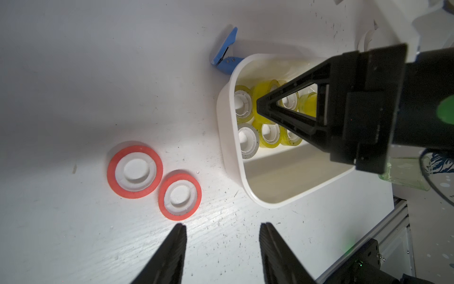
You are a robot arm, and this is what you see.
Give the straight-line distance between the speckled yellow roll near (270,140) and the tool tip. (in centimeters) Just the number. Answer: 17.3
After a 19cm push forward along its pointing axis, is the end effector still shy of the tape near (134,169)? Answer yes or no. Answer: No
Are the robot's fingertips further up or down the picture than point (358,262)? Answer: Up
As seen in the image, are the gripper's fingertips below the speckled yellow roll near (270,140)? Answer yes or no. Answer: Yes
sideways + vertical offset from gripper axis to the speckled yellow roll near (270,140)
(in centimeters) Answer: right 7.0, then down 2.4
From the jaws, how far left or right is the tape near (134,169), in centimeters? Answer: left 10.0
